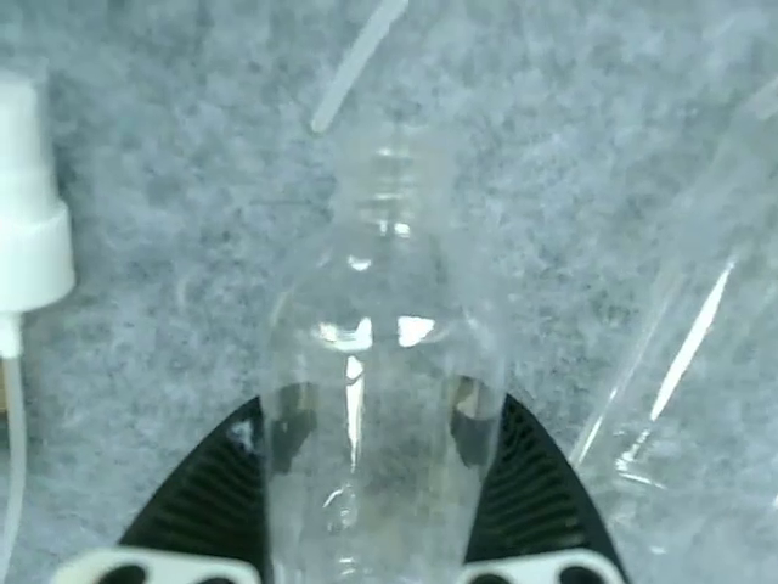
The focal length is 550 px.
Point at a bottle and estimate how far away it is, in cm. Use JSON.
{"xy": [382, 404], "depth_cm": 11.5}
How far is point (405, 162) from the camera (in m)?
0.101
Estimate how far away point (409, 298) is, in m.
0.107
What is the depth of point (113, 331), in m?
0.124
